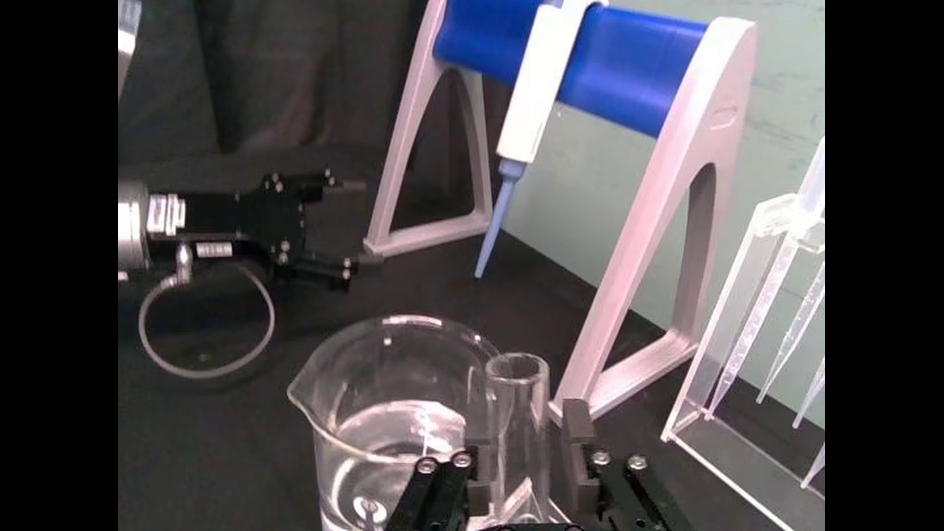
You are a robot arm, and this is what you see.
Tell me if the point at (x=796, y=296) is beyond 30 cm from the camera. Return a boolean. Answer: true
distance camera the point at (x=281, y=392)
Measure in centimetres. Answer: approx. 38 cm
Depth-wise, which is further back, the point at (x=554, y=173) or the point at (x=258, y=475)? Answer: the point at (x=554, y=173)
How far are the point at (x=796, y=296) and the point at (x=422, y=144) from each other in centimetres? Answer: approx. 65 cm
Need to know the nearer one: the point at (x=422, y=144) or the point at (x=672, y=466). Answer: the point at (x=672, y=466)
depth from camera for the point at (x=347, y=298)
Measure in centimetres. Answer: approx. 49 cm
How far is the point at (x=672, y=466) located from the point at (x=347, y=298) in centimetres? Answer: approx. 31 cm
